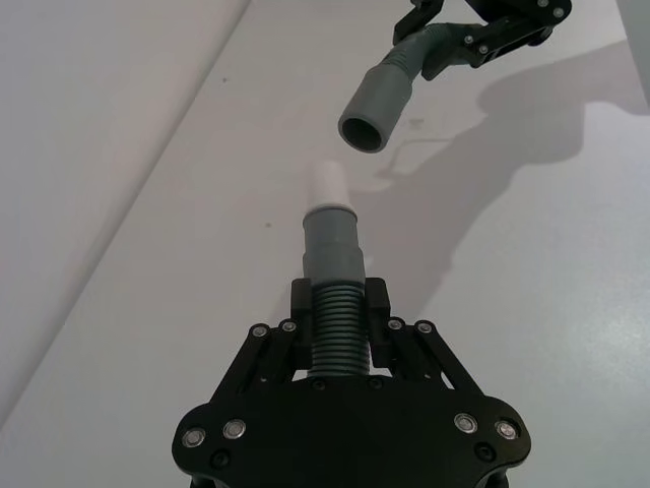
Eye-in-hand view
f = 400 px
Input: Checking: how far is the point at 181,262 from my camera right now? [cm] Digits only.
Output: 32.3
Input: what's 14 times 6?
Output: 84
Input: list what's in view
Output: Two black grippers, a grey ribbed hose with a white tip, a grey hose end with an open socket, and a pale surface with shadows on it.
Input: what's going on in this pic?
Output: Two black robot grippers each hold a grey hose piece over a pale surface, one with a white tip and the other with an open end.
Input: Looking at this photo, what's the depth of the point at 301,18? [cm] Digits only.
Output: 61.1
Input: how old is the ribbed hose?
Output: Can't tell its age from a photo.
